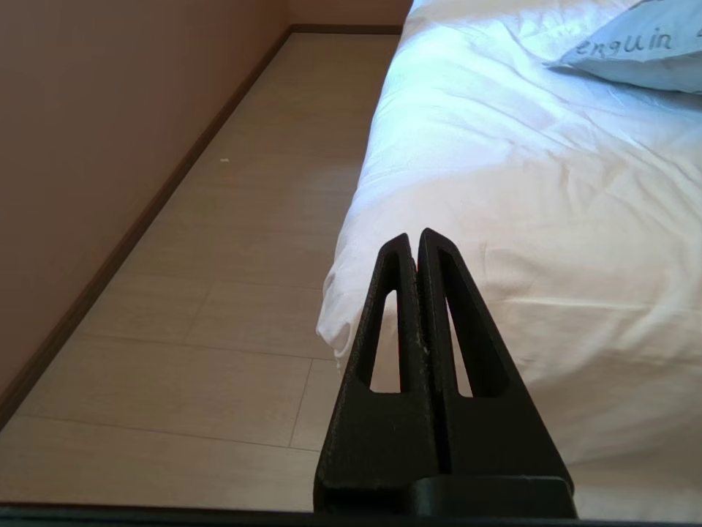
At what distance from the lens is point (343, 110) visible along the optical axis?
180.7 cm

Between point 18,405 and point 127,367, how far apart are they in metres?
0.21

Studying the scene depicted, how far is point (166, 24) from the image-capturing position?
142.0 cm

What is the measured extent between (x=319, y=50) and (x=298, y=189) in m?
1.14

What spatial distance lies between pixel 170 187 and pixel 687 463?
1420 millimetres

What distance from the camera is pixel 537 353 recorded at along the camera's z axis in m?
0.39

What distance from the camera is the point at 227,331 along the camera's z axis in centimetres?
107.3

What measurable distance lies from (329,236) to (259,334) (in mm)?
354

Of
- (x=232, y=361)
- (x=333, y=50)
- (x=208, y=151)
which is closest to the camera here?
(x=232, y=361)

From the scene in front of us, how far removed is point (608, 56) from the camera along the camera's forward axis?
0.55m

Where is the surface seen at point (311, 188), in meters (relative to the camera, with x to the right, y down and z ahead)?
(-0.119, -0.228, 1.453)

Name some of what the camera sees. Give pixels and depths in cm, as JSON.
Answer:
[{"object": "floor", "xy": [233, 278], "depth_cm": 119.6}]

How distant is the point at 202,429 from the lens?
906 mm

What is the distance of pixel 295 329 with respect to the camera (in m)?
1.06

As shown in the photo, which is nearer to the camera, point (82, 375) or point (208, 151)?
point (82, 375)

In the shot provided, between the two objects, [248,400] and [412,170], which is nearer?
[412,170]

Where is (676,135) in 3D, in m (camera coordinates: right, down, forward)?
(0.343, -0.135, 0.481)

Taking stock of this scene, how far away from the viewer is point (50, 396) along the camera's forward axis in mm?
982
